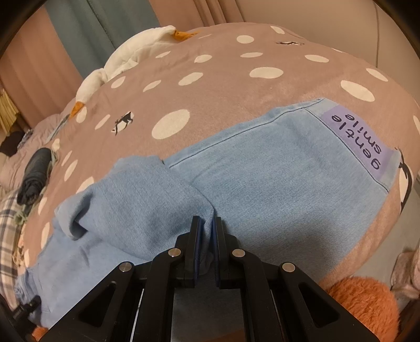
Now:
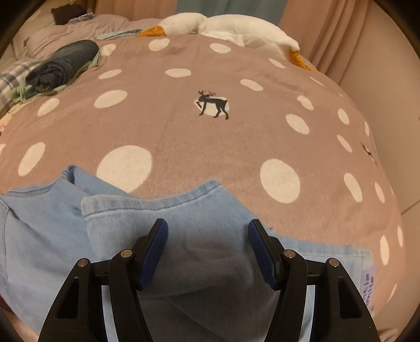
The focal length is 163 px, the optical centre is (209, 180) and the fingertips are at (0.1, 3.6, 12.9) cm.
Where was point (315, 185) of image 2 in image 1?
[208, 102]
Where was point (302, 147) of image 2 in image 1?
[192, 90]
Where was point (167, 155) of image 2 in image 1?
[100, 170]
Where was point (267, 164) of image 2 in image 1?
[158, 124]
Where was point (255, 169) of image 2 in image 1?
[148, 134]
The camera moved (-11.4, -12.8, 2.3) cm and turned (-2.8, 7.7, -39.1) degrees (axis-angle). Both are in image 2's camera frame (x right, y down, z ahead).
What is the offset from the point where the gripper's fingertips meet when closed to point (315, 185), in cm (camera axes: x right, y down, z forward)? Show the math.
Match in image 1: (208, 102)
Lens distortion: too large to triangulate
Estimated depth ≈ 21.3 cm
Right of the camera ≈ 16.4 cm
Down from the camera ≈ 0.8 cm
From the fingertips = (right, down, depth) - fingertips = (16.4, 0.8, 21.3) - (0.1, 3.6, 12.9) = (16.3, -2.8, 8.4) cm
Between the fingers? no
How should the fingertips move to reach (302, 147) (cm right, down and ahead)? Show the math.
Match in image 1: (192, 90)
Lens distortion: too large to triangulate
Estimated depth ≈ 26.2 cm
Right of the camera ≈ 17.1 cm
Down from the camera ≈ -6.2 cm
From the fingertips = (right, down, depth) - fingertips = (17.1, -6.2, 26.2) - (0.1, 3.6, 12.9) = (17.0, -9.8, 13.3) cm
Between the fingers? no
